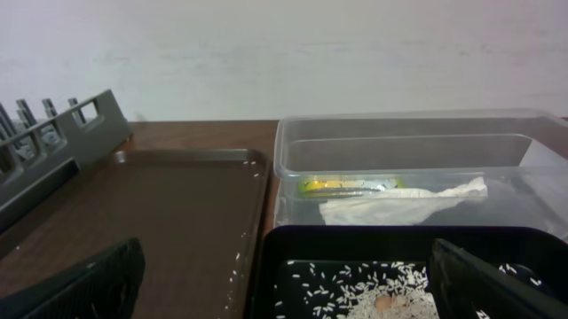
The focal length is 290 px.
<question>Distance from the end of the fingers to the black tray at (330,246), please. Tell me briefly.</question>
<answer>My estimate: 208 millimetres.</answer>
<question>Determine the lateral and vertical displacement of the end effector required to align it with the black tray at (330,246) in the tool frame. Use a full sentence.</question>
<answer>It's 48 millimetres right and 130 millimetres down in the gripper's frame.</answer>
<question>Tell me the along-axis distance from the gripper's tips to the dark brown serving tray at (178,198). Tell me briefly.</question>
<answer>I'd say 265 millimetres.</answer>
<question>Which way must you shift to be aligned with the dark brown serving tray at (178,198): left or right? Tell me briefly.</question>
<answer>Left, judging by the image.</answer>
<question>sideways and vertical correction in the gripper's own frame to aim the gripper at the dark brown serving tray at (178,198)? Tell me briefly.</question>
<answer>Move 143 millimetres left and 145 millimetres down.</answer>
